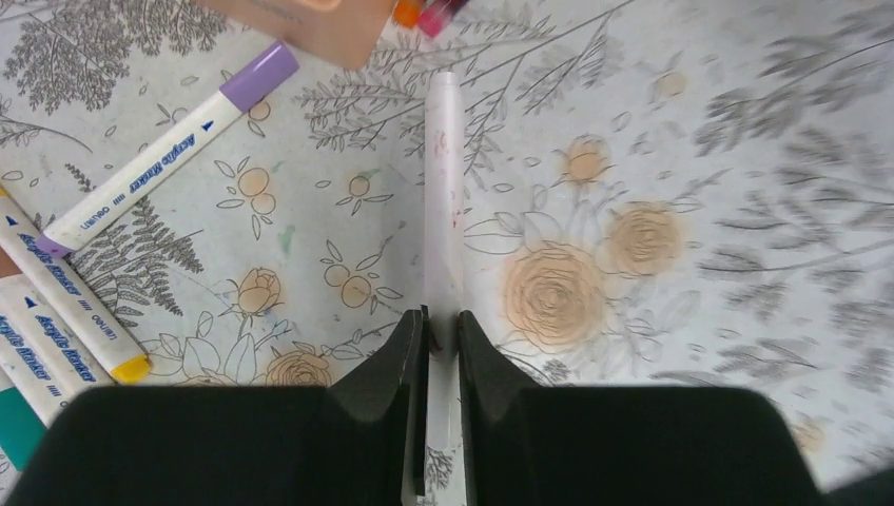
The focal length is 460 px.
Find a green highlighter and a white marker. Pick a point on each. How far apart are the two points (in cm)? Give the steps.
Green highlighter: pixel (23, 429), depth ≈ 17.1 cm
White marker: pixel (73, 231), depth ≈ 17.2 cm
Difference in the image plane ≈ 7.7 cm
Depth difference = 17.2 - 17.1 = 0.1 cm
Straight-line distance = √(difference in the image plane² + depth difference²) = √(7.7² + 0.1²) = 7.7 cm
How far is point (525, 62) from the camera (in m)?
0.18
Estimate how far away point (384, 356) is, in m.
0.10
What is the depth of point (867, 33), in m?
0.18
